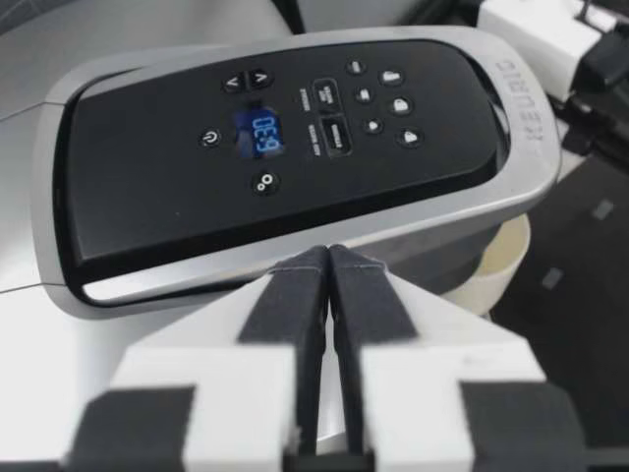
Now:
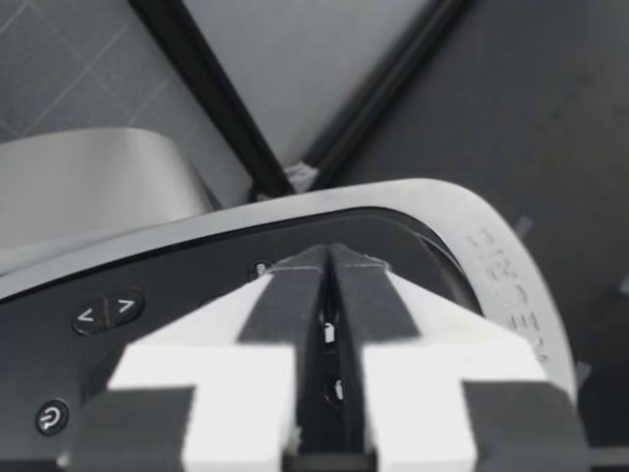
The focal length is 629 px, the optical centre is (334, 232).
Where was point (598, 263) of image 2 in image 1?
[574, 192]
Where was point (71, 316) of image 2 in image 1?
[221, 81]
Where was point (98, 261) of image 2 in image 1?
[237, 54]
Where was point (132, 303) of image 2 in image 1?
[265, 76]
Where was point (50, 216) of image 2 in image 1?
[191, 34]
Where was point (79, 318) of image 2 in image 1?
[227, 82]
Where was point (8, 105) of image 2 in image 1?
out of view
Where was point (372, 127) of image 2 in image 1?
hidden
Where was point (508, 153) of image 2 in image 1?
hidden
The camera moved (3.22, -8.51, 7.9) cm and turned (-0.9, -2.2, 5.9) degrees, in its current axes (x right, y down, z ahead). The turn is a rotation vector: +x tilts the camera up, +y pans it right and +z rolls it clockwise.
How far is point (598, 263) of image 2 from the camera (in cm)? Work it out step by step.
Same point in image 1: (574, 192)
Lens distortion: small
Corrected for the turn = (574, 192) rotated by (0.9, 2.2, -5.9) degrees = (596, 155)
Parallax in y = 155 - 263 = -108 px
Pixels from centre = 155 - 232 = -77 px
Depth = (focal length * move down - pixels from centre * move ahead) / parallax = (629 * (-8.51) - (-77) * 7.9) / (-108) = (-5352.79 - (-608.3)) / (-108) = -4744.49 / (-108) = 43.9 cm
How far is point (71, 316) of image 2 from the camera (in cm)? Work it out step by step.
Same point in image 1: (221, 81)
Lens distortion: small
Corrected for the turn = (221, 81) rotated by (0.9, 2.2, -5.9) degrees = (230, 83)
Parallax in y = 83 - 316 = -233 px
Pixels from centre = 83 - 232 = -149 px
Depth = (focal length * move down - pixels from centre * move ahead) / parallax = (629 * (-8.51) - (-149) * 7.9) / (-233) = (-5352.79 - (-1177.1)) / (-233) = -4175.69 / (-233) = 17.9 cm
